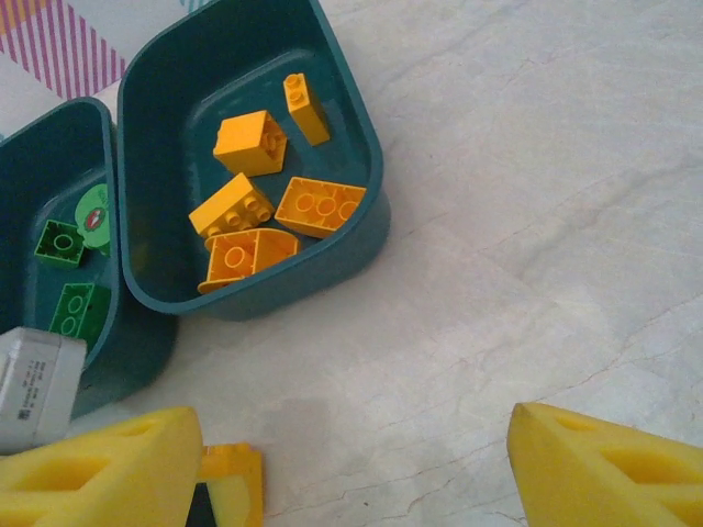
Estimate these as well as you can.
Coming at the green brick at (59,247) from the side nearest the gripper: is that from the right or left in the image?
Right

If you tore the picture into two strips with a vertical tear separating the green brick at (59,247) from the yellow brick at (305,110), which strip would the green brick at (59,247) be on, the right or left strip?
Left

